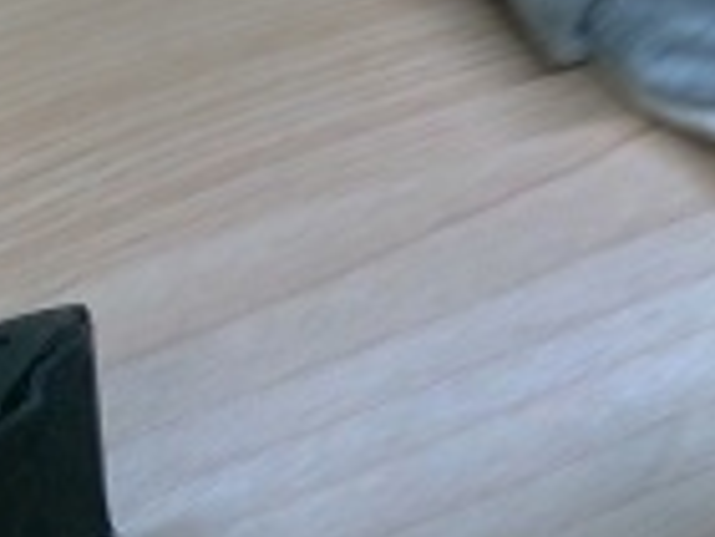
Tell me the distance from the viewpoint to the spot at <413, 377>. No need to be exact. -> 12 cm
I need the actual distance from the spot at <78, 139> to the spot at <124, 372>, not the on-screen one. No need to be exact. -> 3 cm
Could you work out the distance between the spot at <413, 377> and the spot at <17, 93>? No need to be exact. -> 7 cm
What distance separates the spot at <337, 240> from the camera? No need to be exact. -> 13 cm
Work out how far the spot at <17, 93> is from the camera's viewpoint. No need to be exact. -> 15 cm
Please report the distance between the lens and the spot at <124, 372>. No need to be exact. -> 12 cm
